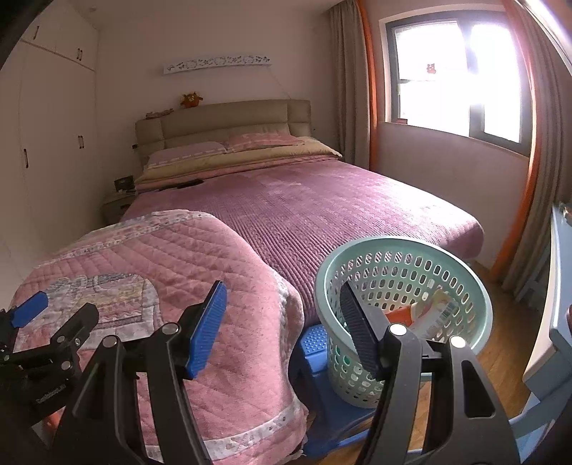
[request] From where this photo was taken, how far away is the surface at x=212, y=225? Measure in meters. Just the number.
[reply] 0.371
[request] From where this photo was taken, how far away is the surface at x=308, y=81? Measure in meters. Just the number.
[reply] 2.175
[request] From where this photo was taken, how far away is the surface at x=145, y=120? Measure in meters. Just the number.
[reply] 1.627
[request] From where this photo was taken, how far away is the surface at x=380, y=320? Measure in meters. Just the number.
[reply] 0.081
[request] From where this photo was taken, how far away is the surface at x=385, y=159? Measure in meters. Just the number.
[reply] 1.981
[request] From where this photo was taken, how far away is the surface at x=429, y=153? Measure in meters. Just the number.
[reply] 1.475
